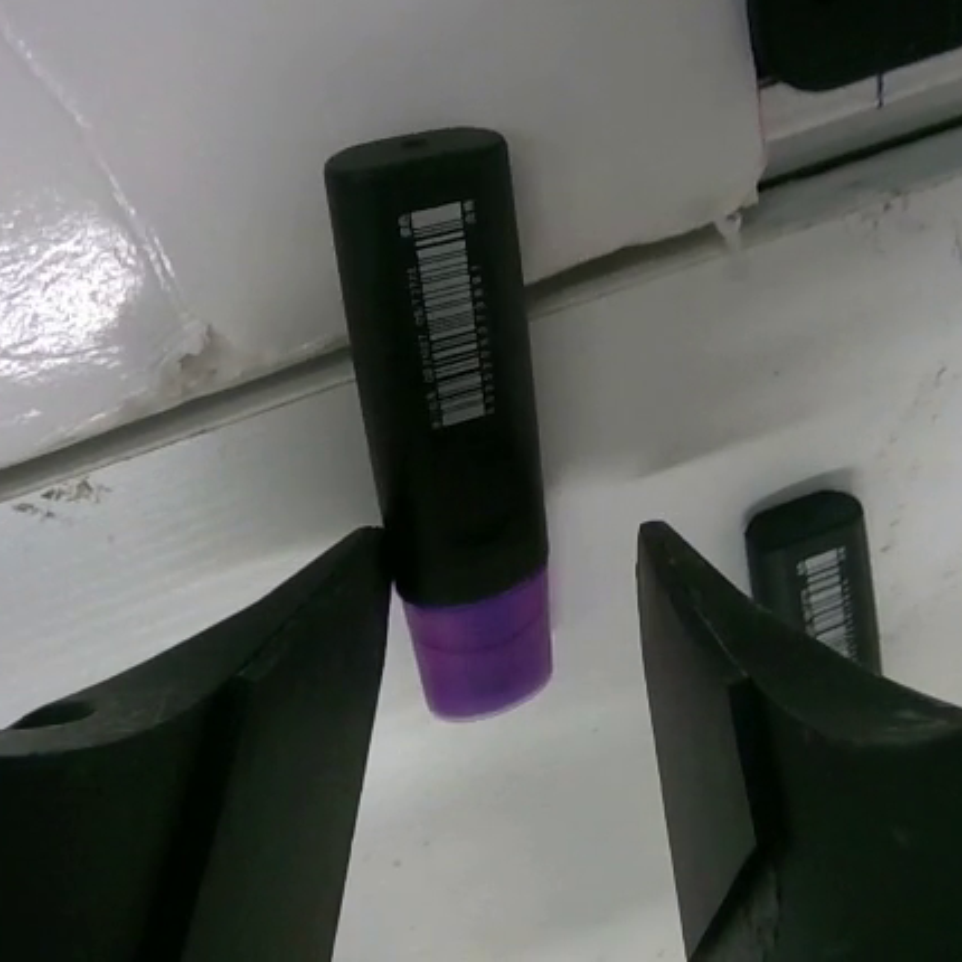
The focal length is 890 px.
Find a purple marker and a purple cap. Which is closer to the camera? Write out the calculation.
Purple marker: at (421, 202), depth ≈ 11.2 cm
Purple cap: at (482, 654), depth ≈ 14.2 cm
Compare the depths: 11.2 < 14.2
Answer: purple marker
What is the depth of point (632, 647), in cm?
18.8
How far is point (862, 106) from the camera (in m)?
0.138
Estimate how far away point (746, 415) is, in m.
0.162
